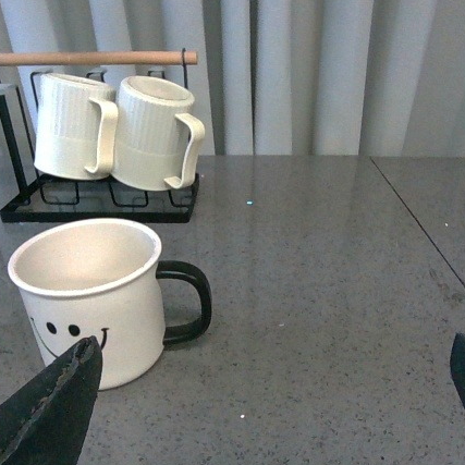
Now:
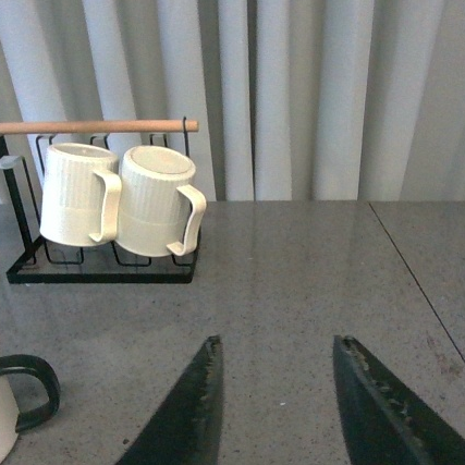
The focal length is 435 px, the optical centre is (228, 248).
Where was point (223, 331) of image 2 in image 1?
[221, 263]
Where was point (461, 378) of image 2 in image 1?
[464, 304]
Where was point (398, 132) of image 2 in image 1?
[400, 84]
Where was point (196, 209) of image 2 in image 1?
[195, 137]
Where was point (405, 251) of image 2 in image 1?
[407, 197]
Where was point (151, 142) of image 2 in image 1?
[149, 75]
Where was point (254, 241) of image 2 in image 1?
[253, 188]
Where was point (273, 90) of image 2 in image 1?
[275, 37]
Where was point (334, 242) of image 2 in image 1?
[335, 189]
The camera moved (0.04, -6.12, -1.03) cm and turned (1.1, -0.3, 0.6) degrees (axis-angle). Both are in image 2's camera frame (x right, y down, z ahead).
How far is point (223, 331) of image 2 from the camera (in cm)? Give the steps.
Match in image 1: (221, 263)
Lens distortion: small
Without the rotation = (221, 263) rotated by (-1.1, 0.3, -0.6) degrees = (223, 271)
Parallax in y = 271 - 331 = -60 px
Pixels from centre = 271 - 248 = 23 px
Depth = (focal length * move down - pixels from centre * move ahead) / parallax = (435 * (-6.12) - 23 * (-1.03)) / (-60) = (-2662.2 - (-23.69)) / (-60) = -2638.51 / (-60) = 44.0 cm
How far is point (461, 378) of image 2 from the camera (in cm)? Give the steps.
Match in image 1: (464, 304)
Lens distortion: small
Without the rotation = (464, 304) rotated by (-1.1, 0.3, -0.6) degrees = (468, 310)
Parallax in y = 310 - 378 = -68 px
Pixels from centre = 310 - 248 = 62 px
Depth = (focal length * move down - pixels from centre * move ahead) / parallax = (435 * (-6.12) - 62 * (-1.03)) / (-68) = (-2662.2 - (-63.86)) / (-68) = -2598.34 / (-68) = 38.2 cm
